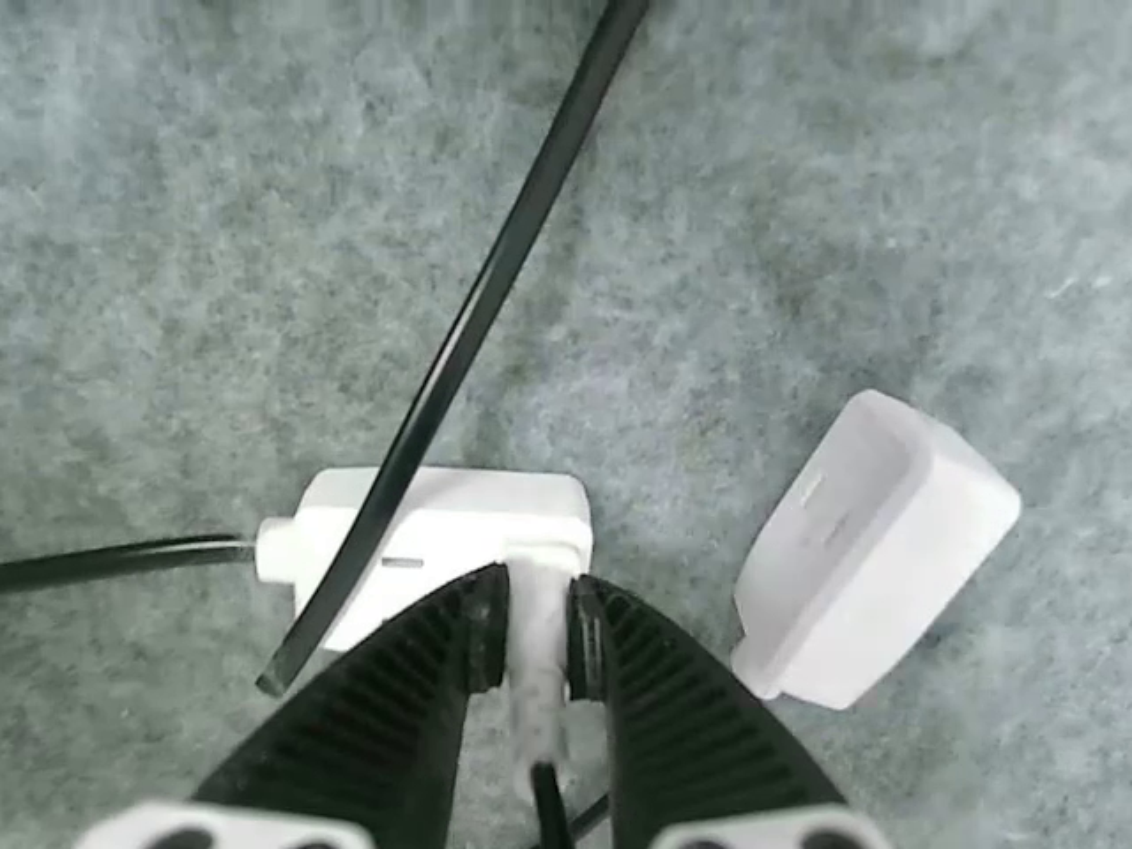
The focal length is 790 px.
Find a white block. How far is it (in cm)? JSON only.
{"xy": [894, 512], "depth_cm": 11.8}
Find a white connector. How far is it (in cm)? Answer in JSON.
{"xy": [466, 520], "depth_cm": 12.8}
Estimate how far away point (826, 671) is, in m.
0.13
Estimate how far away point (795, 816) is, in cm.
7.1
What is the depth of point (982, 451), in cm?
14.8
